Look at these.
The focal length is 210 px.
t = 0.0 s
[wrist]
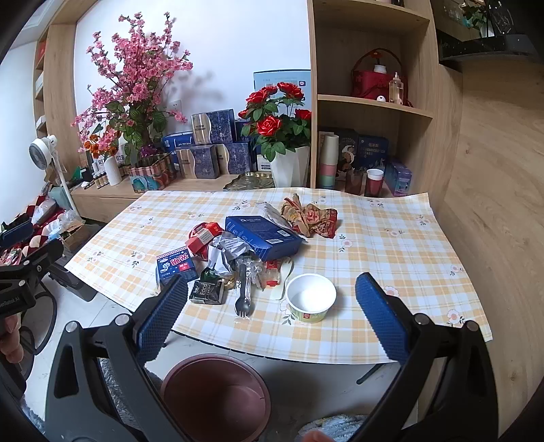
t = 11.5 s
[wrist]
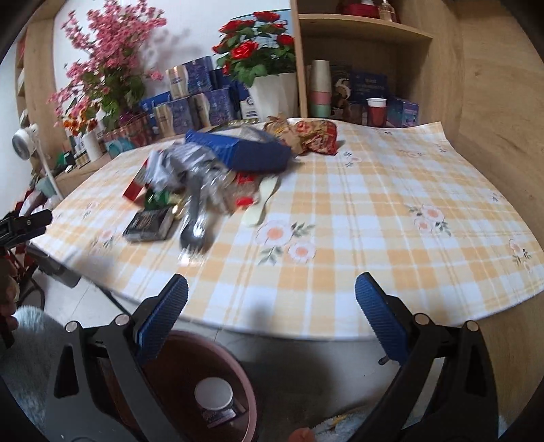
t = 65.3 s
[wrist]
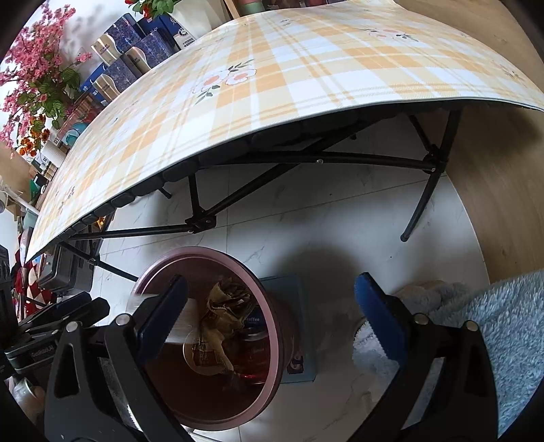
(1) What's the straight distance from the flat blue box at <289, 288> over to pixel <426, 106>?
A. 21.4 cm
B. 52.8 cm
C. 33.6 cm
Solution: B
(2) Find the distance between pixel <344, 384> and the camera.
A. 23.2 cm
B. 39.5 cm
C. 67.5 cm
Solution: B
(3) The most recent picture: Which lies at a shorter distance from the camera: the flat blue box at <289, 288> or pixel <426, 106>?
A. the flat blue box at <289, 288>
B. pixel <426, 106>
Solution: B
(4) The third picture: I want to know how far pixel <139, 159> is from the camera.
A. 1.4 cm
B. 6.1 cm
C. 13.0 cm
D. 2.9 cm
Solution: C
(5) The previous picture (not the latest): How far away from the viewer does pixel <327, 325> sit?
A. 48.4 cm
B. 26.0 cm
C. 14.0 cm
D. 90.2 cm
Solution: C
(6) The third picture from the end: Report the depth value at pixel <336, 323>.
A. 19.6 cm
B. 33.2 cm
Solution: B
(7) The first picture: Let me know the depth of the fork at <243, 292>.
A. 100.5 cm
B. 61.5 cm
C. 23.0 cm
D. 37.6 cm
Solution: D
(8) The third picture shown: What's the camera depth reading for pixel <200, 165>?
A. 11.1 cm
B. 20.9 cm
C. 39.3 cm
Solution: A
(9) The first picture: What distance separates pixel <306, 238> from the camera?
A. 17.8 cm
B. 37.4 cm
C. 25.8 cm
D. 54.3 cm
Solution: D
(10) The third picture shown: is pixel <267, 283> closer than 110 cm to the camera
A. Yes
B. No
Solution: A
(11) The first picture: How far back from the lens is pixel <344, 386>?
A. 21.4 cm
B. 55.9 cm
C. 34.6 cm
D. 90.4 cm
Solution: B
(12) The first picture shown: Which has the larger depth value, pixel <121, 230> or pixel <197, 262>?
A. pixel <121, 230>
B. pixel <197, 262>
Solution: A
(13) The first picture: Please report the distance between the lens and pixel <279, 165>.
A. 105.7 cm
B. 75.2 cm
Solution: B
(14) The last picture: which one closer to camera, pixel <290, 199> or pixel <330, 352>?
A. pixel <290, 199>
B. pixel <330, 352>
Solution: B
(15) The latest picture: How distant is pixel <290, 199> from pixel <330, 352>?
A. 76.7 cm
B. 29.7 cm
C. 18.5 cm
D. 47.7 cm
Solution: D
